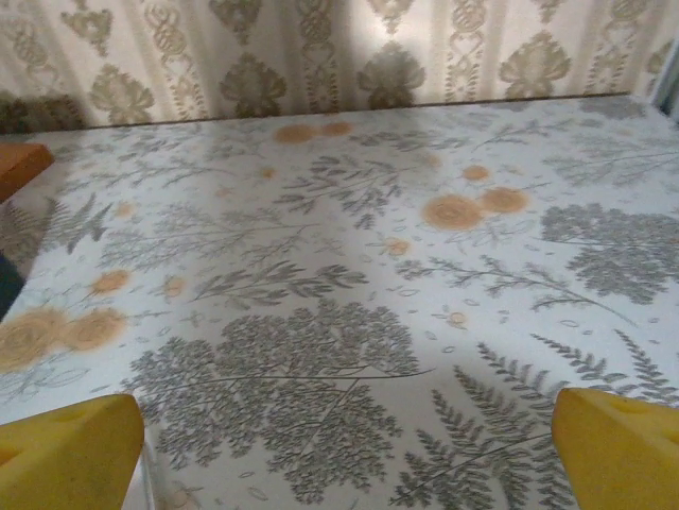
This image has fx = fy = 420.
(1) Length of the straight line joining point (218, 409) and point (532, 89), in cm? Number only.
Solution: 41.8
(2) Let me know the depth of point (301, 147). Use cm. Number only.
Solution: 37.8
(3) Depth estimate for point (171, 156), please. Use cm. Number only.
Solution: 38.5
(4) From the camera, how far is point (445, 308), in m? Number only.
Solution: 0.236
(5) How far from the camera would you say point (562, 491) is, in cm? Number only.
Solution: 16.5
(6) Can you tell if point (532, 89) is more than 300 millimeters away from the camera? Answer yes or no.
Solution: yes
